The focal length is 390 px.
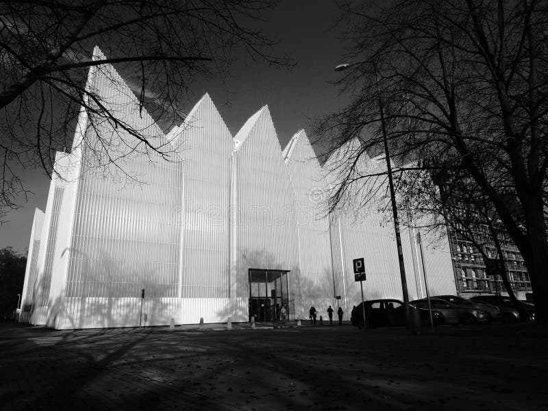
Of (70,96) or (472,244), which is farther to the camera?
(472,244)

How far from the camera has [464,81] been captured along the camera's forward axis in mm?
12570

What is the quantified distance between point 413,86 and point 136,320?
26.0 meters

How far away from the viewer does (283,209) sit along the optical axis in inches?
1548

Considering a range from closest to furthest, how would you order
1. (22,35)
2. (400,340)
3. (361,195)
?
(22,35), (400,340), (361,195)

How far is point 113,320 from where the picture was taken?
28484mm

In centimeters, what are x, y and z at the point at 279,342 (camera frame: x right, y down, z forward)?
(19, 443, 1244)

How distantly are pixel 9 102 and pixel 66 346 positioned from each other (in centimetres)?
1051

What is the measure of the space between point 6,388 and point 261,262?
30.8 meters

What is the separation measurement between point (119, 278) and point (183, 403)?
27.0 m

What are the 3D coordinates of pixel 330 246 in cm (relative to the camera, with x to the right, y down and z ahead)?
(621, 456, 4238)

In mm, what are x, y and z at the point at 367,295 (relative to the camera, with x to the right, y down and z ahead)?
(10492, 10107, 43250)

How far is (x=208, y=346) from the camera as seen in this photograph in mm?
11750

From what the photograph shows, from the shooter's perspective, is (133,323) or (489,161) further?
(133,323)

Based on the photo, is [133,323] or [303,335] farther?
[133,323]

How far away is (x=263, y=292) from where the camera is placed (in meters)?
40.2

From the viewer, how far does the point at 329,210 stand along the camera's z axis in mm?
13453

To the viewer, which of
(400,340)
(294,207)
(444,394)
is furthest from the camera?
(294,207)

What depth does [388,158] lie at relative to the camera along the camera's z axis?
13680 mm

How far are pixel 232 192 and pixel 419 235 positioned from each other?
22.9 m

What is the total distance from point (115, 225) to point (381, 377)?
27982 millimetres

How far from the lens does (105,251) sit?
29109 millimetres

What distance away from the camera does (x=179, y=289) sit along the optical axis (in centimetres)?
3177
